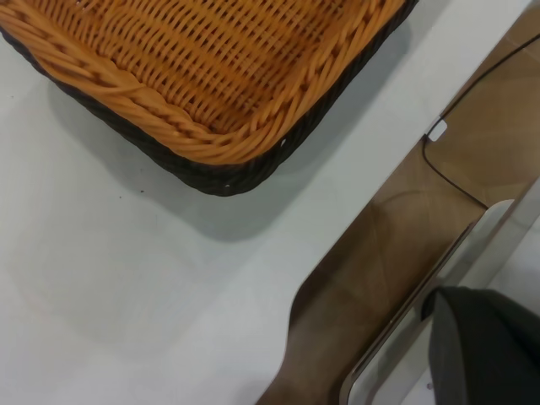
> How far does the brown basket seen at 229,59 lie from the point of view of this shot?
1) 61 centimeters 2) 37 centimeters 3) 102 centimeters 4) 22 centimeters
2) 37 centimeters
> Hey, which is nearer the camera, the spot at pixel 267,61 or the spot at pixel 332,46?
1) the spot at pixel 267,61 2) the spot at pixel 332,46
2) the spot at pixel 332,46
> whether the spot at pixel 450,374 is farther from the viewer than the spot at pixel 524,155
1) Yes 2) No
2) No
> From this vantage point, how far off is the spot at pixel 153,103?
1) 26 centimeters 2) 51 centimeters 3) 36 centimeters
1) 26 centimeters
> Find which of the spot at pixel 85,23 and the spot at pixel 85,97 lies farther from the camera.
1) the spot at pixel 85,23 2) the spot at pixel 85,97
1) the spot at pixel 85,23
> Taking depth into account, what's the distance between the brown basket seen at 229,59 and the spot at pixel 267,61?
1) 11 centimeters 2) 5 centimeters 3) 1 centimeter 4) 3 centimeters
4) 3 centimeters
